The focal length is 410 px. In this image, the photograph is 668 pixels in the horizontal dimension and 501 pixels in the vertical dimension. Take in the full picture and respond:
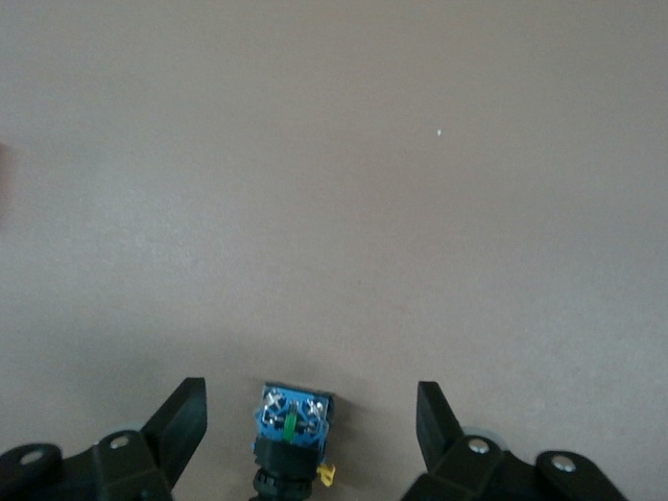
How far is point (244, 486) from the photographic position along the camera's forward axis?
0.694 feet

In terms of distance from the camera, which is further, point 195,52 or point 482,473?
point 195,52

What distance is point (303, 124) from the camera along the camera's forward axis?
25.8 cm

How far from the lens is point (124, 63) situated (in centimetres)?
28.3

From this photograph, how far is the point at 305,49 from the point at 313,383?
0.705 ft

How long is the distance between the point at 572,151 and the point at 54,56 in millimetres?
357

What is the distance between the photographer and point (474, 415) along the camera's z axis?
208mm

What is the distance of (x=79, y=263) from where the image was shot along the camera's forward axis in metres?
0.249

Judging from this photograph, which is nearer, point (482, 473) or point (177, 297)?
point (482, 473)

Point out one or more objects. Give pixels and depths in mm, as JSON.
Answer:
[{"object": "button", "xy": [293, 430], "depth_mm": 188}]

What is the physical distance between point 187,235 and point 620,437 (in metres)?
0.259

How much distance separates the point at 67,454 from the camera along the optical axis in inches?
8.73

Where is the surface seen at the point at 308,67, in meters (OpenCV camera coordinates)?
(-0.019, -0.125, 0.268)

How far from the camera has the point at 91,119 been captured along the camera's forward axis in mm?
274

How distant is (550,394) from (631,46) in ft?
0.719

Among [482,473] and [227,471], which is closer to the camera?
[482,473]

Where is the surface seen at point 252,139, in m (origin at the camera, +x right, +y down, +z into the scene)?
(-0.055, -0.074, 0.259)

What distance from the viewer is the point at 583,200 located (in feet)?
0.755
